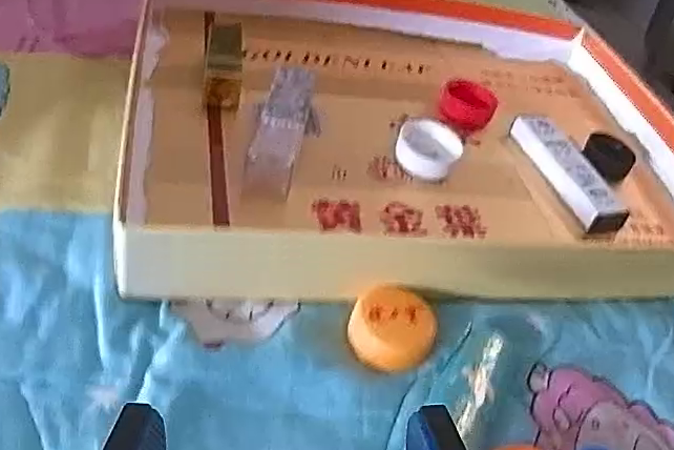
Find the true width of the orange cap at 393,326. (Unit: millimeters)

about 30 mm

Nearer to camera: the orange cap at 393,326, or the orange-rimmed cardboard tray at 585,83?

the orange cap

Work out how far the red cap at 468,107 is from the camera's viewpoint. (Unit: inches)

about 13 in

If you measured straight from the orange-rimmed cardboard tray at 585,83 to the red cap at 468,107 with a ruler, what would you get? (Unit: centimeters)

about 14 cm

